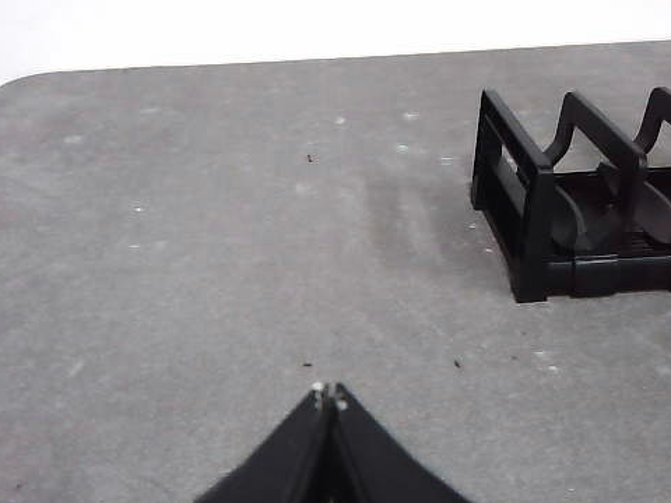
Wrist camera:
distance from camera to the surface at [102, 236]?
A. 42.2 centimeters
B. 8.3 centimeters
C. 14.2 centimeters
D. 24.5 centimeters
A. 42.2 centimeters
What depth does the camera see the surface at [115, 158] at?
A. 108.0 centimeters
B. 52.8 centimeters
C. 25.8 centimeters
B. 52.8 centimeters
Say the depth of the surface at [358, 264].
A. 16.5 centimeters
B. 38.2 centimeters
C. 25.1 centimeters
B. 38.2 centimeters
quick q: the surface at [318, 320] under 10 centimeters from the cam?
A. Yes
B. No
B. No
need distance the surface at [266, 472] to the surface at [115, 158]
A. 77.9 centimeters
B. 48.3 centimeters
B. 48.3 centimeters
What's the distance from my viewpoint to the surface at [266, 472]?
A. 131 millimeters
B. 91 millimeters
B. 91 millimeters
